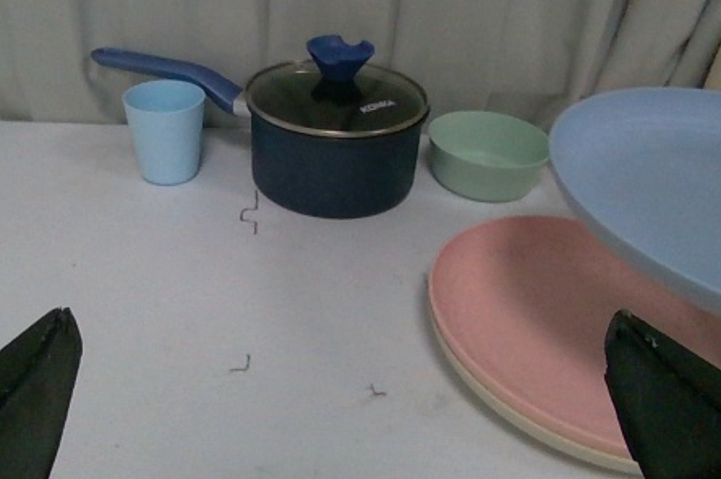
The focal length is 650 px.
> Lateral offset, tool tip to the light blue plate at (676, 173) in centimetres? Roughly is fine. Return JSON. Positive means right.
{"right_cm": 27}
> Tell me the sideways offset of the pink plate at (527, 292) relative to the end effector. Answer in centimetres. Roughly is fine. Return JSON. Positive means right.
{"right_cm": 19}
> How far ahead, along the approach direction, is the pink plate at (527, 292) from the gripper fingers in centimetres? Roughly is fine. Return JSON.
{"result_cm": 30}
